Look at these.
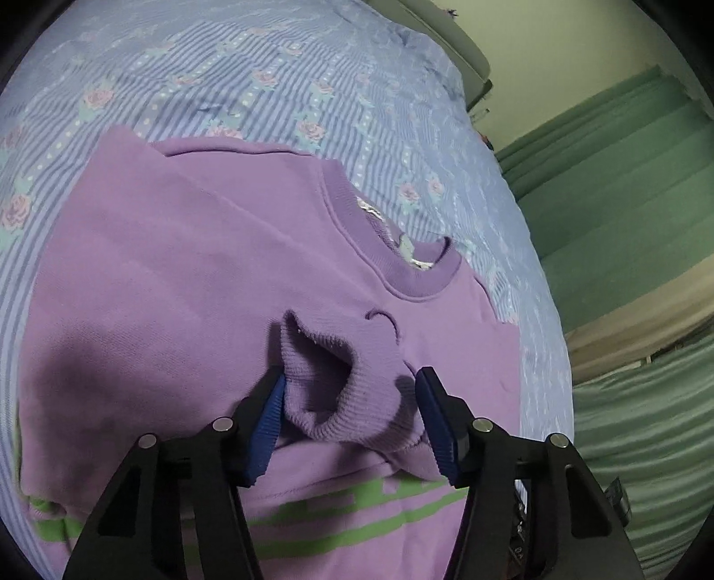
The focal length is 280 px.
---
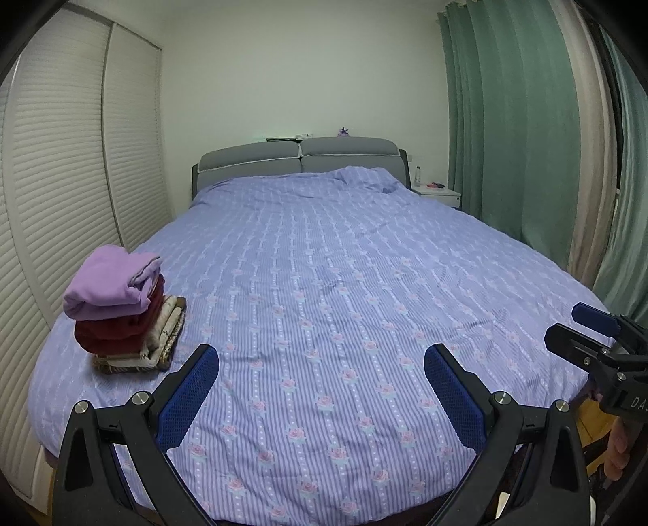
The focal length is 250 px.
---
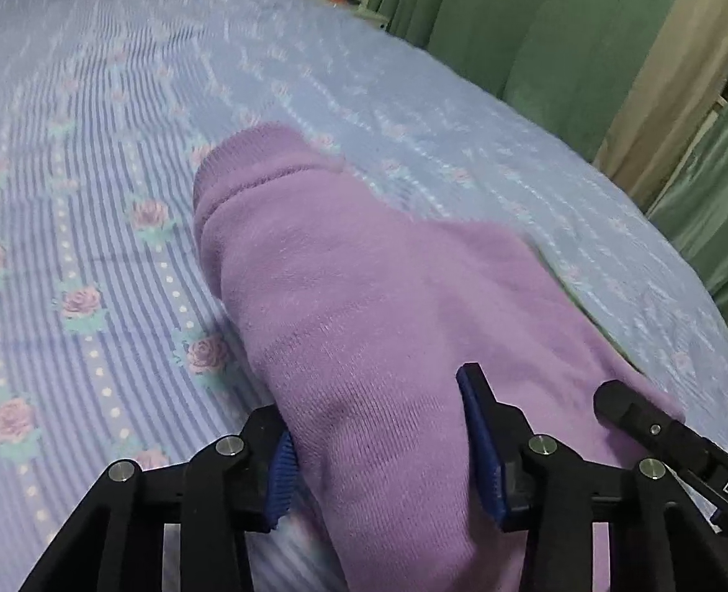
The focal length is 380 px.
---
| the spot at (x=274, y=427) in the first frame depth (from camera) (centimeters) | 8.8 |
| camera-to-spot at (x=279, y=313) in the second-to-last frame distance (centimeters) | 49.4 |
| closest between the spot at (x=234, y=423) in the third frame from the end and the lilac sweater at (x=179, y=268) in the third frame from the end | spot at (x=234, y=423) in the third frame from the end |
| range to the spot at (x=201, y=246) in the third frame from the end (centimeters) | 10.6 |
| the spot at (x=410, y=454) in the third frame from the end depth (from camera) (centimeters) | 12.1 |
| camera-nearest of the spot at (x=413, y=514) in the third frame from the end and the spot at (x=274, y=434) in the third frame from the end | spot at (x=274, y=434) in the third frame from the end |
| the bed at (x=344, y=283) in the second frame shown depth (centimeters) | 57.2 |
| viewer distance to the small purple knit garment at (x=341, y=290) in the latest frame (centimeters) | 10.4 |
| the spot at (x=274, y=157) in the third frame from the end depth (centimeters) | 14.7 |
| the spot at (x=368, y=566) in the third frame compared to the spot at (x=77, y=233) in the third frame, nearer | spot at (x=368, y=566) in the third frame |
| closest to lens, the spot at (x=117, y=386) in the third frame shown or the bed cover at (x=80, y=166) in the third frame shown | spot at (x=117, y=386) in the third frame shown |
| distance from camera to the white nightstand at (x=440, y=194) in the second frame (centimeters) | 211.3 |
